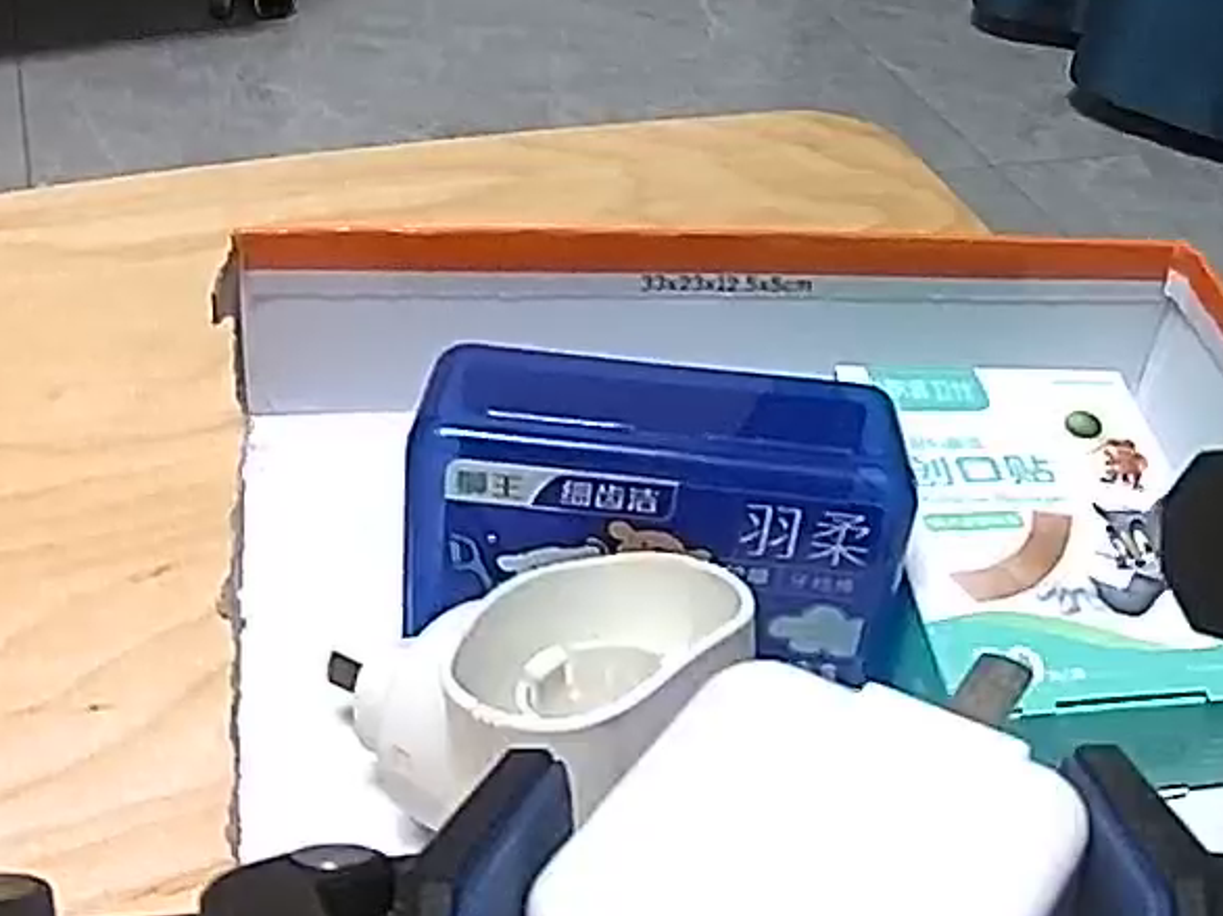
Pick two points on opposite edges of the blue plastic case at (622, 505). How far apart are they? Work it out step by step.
Physical size ≈ 8.3 cm
Endpoints: (408, 480), (907, 540)
Size in pixels = √((907 - 408)² + (540 - 480)²) = 503 px
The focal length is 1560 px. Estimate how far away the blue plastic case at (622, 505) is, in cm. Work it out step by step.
Distance = focal length · physical size / size in pixels = 1560 · 8.3 / 503 = 25.7 cm
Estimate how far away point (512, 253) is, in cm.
31.5
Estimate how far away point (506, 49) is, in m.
1.278
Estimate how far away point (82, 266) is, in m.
0.357
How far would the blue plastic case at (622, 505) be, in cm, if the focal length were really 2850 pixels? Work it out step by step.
Distance = focal length · physical size / size in pixels = 2850 · 8.3 / 503 = 47.0 cm
